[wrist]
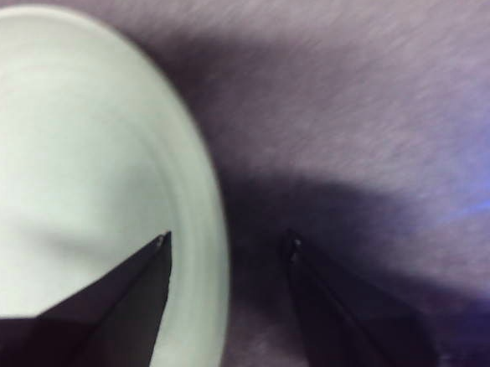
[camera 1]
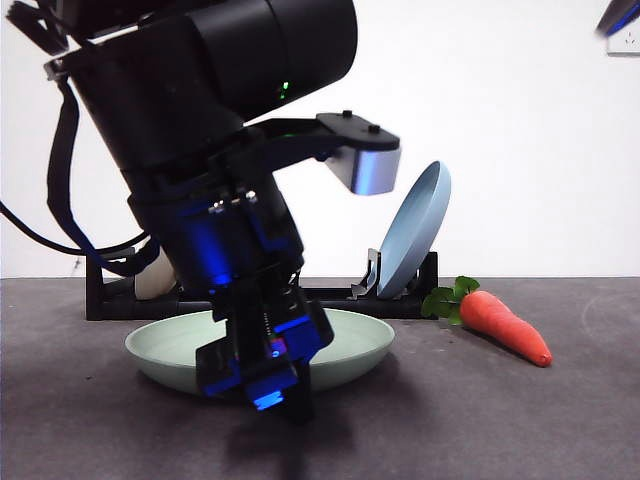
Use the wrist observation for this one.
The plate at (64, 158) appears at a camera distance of 7 inches.
